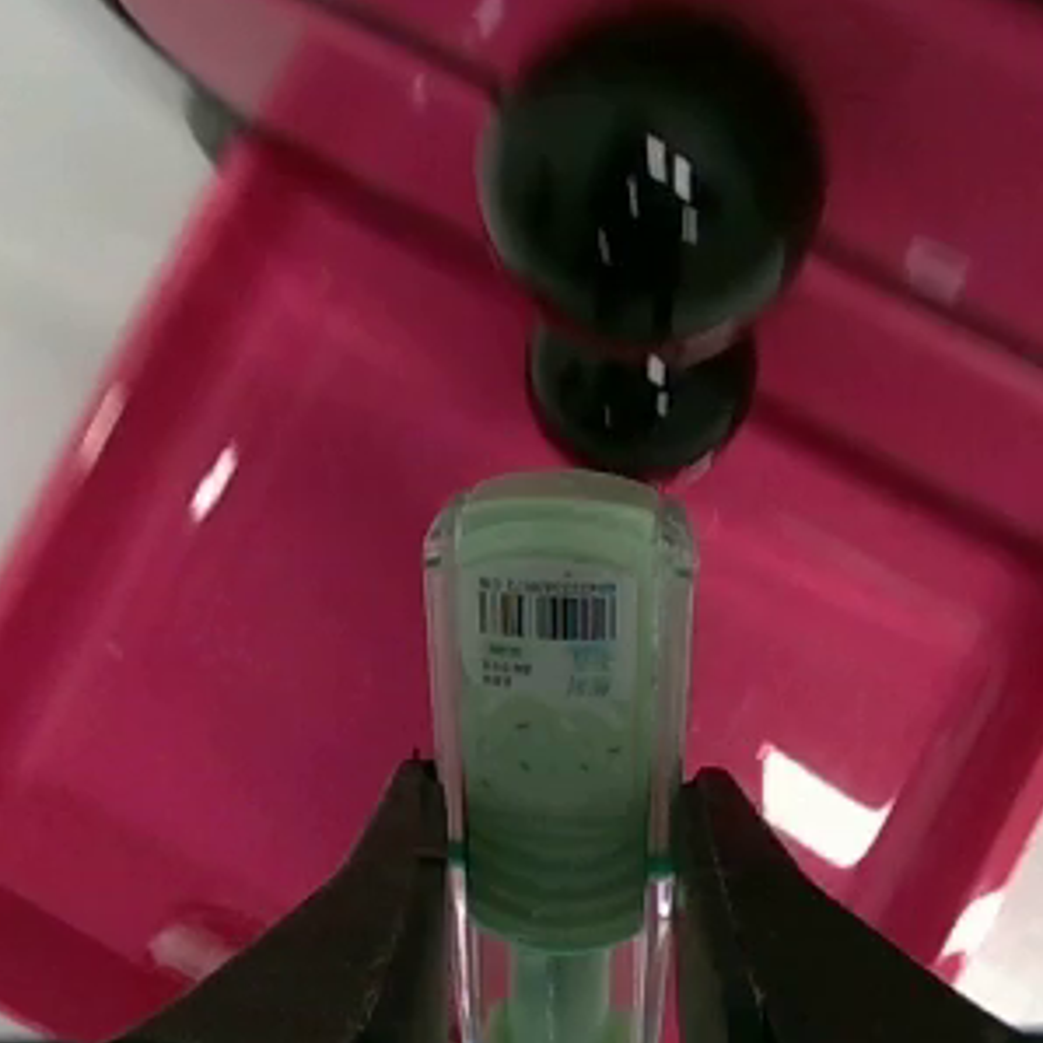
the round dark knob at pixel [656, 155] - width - 2.7 centimeters
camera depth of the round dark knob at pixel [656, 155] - 11.0 centimeters
